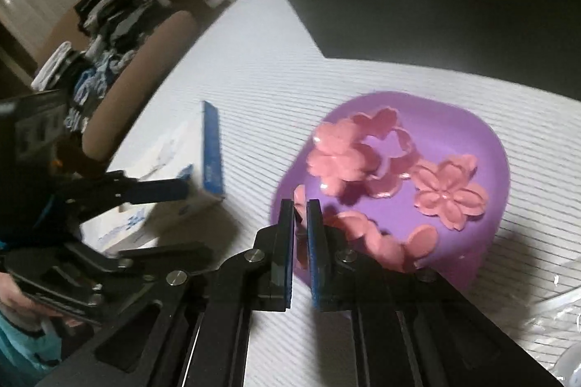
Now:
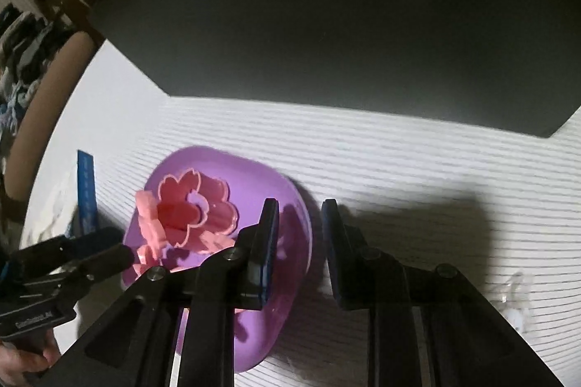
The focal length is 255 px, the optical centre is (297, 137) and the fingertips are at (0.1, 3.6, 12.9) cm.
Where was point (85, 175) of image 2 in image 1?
[211, 125]
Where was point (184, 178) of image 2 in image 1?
[379, 115]
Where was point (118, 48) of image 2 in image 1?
out of view
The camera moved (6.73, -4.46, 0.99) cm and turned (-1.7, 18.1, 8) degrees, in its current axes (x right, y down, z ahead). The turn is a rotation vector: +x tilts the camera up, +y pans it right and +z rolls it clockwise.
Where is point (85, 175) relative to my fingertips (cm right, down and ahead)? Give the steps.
In image 1: (211, 125)
Lens distortion: too large to triangulate
Depth ≈ 20.8 cm
Right of the camera ≈ -23.7 cm
Down from the camera ≈ 4.2 cm
From the fingertips = (right, down, depth) − fingertips = (-23.7, 4.2, 20.8) − (0.1, 3.6, 12.9) = (-23.8, 0.6, 7.9) cm
Between the fingers? no
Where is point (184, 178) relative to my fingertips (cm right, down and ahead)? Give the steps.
In image 1: (379, 115)
Lens distortion: too large to triangulate
Depth ≈ 14.1 cm
Right of the camera ≈ -6.8 cm
Down from the camera ≈ 2.5 cm
From the fingertips = (right, down, depth) − fingertips = (-6.8, 2.5, 14.1) − (0.1, 3.6, 12.9) = (-6.9, -1.1, 1.2) cm
Between the fingers? no
